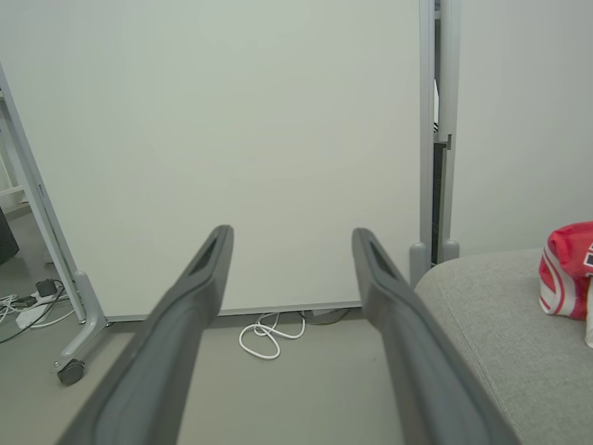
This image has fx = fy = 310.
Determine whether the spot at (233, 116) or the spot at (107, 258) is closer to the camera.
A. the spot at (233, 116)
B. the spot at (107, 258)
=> A
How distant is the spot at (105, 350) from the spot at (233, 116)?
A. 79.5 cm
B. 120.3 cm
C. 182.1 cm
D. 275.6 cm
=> A
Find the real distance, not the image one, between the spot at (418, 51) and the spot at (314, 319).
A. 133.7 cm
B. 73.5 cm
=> B
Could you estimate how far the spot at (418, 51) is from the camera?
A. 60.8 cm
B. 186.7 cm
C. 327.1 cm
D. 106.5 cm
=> A
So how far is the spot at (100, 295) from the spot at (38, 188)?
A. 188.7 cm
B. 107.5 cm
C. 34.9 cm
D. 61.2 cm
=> C
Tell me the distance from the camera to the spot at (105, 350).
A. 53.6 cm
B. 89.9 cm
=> B
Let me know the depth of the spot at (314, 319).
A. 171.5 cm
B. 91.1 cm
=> B
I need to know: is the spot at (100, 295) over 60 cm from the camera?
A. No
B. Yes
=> B
